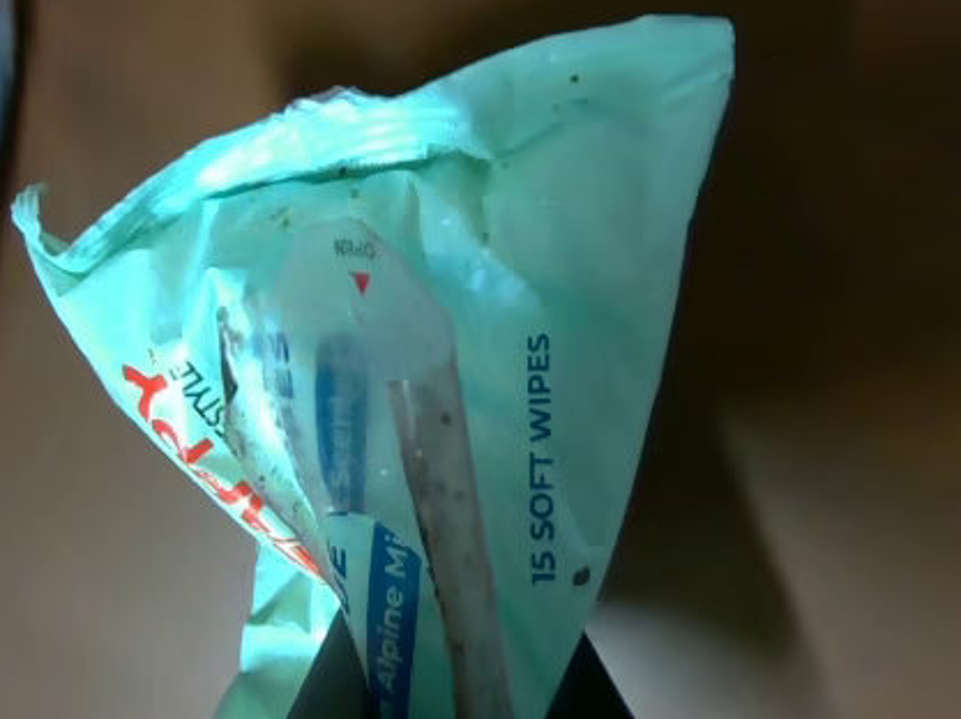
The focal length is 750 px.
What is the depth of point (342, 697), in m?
0.064
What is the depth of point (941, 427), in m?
0.099
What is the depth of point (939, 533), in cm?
10.2
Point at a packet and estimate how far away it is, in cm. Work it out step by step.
Pixel: (365, 300)
Edges: (363, 95), (556, 684)
Apparent span = √((556 − 363)² + (684 − 95)²) = 620 px
True span ≈ 6.8 cm
Depth = focal length × true span ÷ apparent span = 750 × 6.8 ÷ 620 = 8.2 cm
